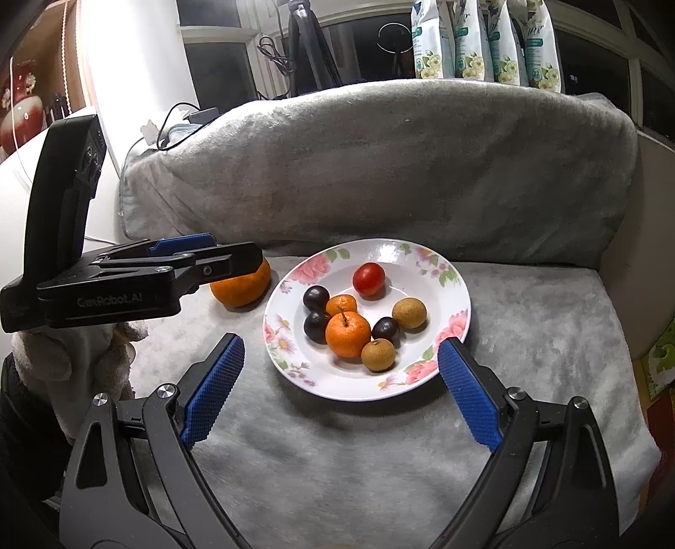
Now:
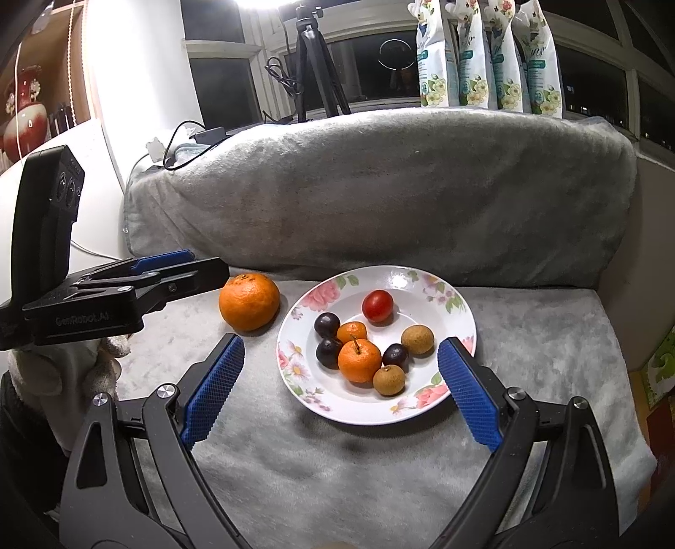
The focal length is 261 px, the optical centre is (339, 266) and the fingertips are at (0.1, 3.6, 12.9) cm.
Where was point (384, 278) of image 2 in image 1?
[376, 251]
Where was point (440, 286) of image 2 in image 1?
[433, 259]
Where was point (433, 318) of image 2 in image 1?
[425, 291]
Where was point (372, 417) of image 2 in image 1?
[359, 392]
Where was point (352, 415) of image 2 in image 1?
[337, 390]
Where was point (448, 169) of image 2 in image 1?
[439, 138]
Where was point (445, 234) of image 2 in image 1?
[439, 207]
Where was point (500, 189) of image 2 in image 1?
[494, 160]
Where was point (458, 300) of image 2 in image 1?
[452, 274]
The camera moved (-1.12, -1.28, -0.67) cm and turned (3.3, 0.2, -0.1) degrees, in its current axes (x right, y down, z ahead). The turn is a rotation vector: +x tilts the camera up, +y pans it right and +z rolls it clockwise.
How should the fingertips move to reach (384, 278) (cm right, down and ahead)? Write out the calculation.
Same point in image 1: (376, 251)
Lens distortion: small
Corrected for the turn = (376, 251) rotated by (-3.3, -0.2, 0.1) degrees = (375, 266)
Disparity in y = 266 − 278 = -12 px
Pixels from centre = 266 − 266 = 0 px
Depth = (focal length × move down − pixels from centre × move ahead) ÷ disparity = (261 × (-1.28) − 0 × (-0.67)) ÷ (-12) = (-334.08 − 0) ÷ (-12) = -334.08 ÷ (-12) = 27.8 cm
Right of the camera ≈ 5.0 cm
Down from the camera ≈ 1.3 cm
Offset = (right, down, depth) − fingertips = (5.0, 1.3, 27.8) − (0.1, 3.6, 12.9) = (4.9, -2.3, 14.9) cm
Between the fingers? no
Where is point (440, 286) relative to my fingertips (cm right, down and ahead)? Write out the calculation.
Same point in image 1: (433, 259)
Lens distortion: too large to triangulate
Depth ≈ 24.8 cm
Right of the camera ≈ 10.2 cm
Down from the camera ≈ 2.1 cm
Offset = (right, down, depth) − fingertips = (10.2, 2.1, 24.8) − (0.1, 3.6, 12.9) = (10.1, -1.5, 11.9) cm
Between the fingers? no
